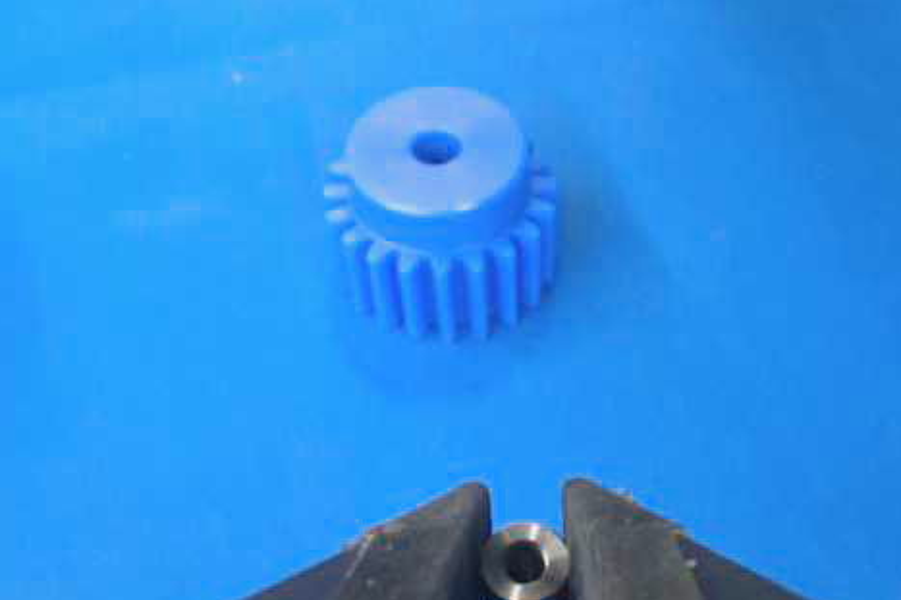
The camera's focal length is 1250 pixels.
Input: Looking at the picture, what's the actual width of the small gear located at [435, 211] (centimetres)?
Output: 6.1 centimetres
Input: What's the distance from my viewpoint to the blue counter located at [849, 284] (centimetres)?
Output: 35.8 centimetres
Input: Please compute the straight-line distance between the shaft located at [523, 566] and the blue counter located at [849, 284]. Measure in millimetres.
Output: 232 millimetres
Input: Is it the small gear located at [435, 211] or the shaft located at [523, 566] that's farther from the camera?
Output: the small gear
